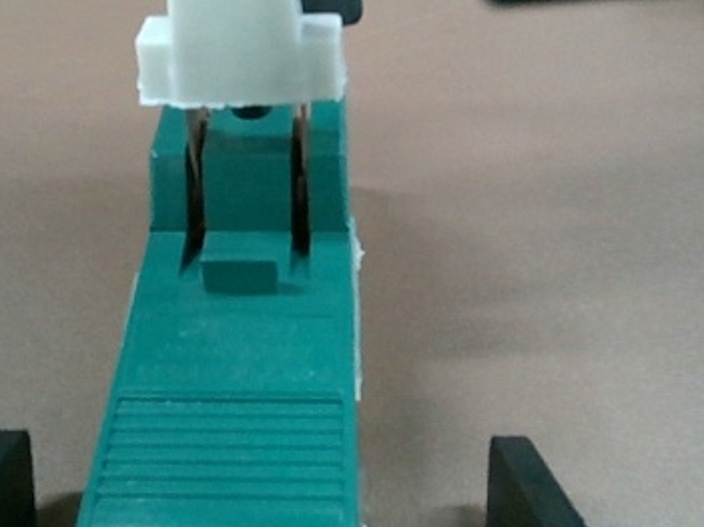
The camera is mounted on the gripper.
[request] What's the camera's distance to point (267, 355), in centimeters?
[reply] 14.4 cm
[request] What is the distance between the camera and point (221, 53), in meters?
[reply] 0.139 m
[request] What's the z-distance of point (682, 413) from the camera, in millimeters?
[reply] 175 mm
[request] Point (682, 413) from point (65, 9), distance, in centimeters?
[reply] 26.7 cm
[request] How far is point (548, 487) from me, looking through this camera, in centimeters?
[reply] 13.4 cm
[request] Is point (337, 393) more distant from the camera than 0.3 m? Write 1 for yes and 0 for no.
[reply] 0
